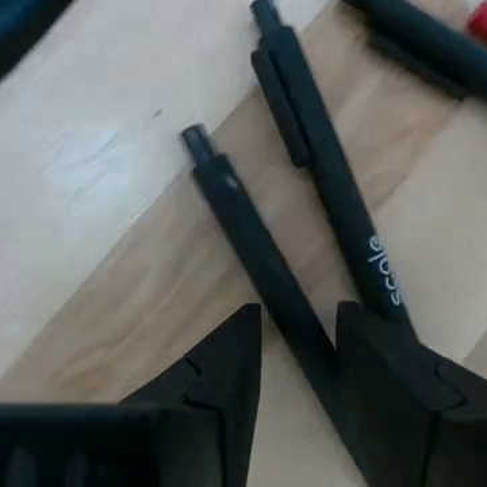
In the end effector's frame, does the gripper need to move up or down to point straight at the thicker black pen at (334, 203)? up
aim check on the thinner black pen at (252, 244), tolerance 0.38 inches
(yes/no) no
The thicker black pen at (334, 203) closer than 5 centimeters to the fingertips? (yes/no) yes
